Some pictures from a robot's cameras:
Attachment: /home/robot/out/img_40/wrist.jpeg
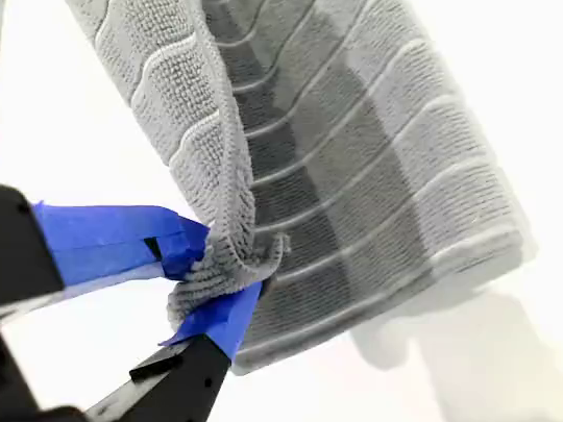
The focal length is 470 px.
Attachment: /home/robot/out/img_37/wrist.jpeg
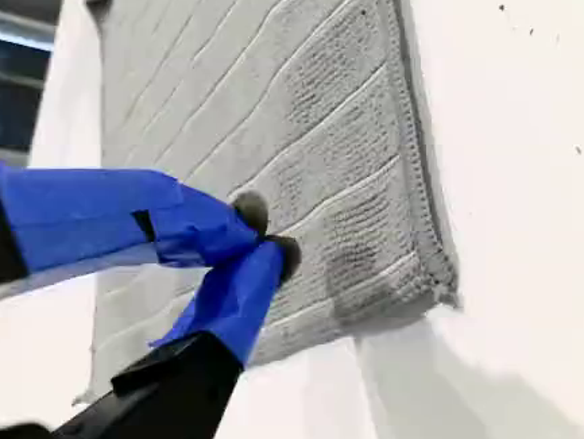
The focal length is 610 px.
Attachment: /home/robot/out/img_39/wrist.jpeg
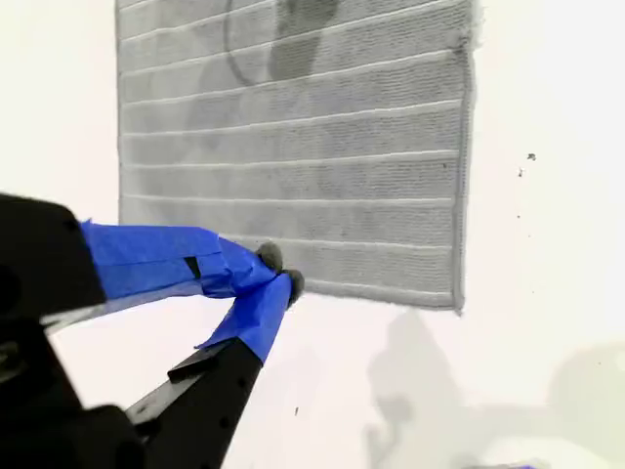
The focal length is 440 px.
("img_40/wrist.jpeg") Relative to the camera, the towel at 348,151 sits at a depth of one hundred seventy-seven millimetres.
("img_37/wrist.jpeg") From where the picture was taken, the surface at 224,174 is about two hundred twenty millimetres away.
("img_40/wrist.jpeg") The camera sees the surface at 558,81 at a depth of one hundred fifty-four millimetres.
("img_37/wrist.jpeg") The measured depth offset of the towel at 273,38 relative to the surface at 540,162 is ninety-three millimetres.
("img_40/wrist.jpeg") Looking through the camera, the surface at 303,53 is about one hundred eighty-eight millimetres away.
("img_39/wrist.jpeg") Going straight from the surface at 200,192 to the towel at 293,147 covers eighty-eight millimetres.
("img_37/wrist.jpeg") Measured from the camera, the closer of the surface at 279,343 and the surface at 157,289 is the surface at 279,343.
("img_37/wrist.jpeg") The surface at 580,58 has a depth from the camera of one hundred two millimetres.
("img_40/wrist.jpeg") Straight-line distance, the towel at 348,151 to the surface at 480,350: ninety-one millimetres.
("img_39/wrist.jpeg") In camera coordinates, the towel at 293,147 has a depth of two hundred eighty millimetres.
